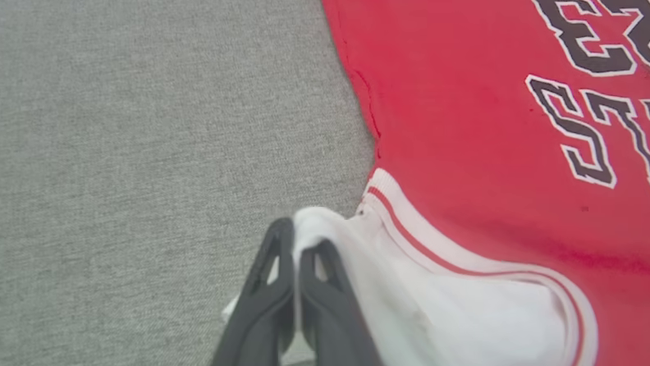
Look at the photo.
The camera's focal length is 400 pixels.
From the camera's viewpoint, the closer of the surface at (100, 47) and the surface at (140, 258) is the surface at (140, 258).
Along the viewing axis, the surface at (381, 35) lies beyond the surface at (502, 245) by 3 inches.
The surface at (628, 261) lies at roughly 7 inches from the camera.
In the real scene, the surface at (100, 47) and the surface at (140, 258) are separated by 5 inches, point to point.
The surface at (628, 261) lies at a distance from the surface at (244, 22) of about 9 inches.
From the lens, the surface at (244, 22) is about 10 inches away.
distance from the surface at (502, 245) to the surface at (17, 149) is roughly 9 inches
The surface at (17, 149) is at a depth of 7 inches.
